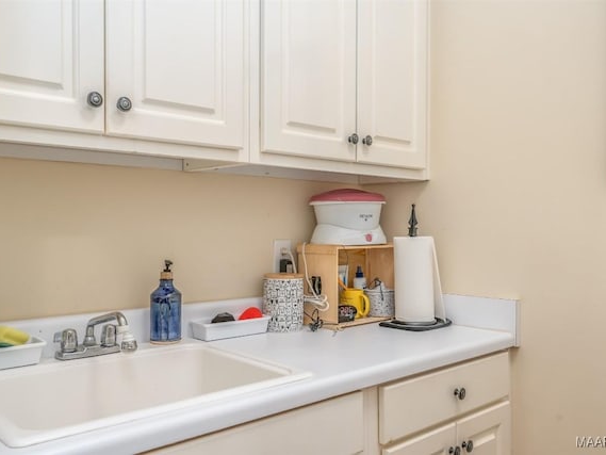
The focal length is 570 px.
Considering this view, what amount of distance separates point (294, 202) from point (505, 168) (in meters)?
0.70

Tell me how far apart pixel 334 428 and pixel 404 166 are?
0.95m

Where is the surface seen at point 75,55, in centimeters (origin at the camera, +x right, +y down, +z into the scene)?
(-46, -35, 116)

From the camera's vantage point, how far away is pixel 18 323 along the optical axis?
134 centimetres

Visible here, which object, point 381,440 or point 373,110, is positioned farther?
point 373,110

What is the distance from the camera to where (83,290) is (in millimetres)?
1468

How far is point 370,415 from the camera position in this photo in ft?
4.33

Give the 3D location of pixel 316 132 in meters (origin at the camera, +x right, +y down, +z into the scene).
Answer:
(0.04, -0.27, 1.61)

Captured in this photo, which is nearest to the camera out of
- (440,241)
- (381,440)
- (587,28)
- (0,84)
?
(0,84)

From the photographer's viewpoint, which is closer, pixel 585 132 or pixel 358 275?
pixel 585 132

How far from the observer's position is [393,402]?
1.36m

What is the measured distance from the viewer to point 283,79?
5.00 ft

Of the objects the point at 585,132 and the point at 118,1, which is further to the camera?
the point at 585,132

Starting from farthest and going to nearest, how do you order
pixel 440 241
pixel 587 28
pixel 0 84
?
pixel 440 241, pixel 587 28, pixel 0 84

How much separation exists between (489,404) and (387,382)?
1.68 feet

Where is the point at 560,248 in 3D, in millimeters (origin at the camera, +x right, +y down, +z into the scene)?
(763, 63, 1678)

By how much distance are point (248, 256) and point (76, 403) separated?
0.71 meters

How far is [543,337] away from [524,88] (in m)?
0.76

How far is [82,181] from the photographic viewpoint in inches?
57.9

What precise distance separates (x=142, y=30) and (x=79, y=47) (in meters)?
0.15

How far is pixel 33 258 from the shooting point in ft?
4.56

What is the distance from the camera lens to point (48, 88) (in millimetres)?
1126

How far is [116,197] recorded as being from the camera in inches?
60.4
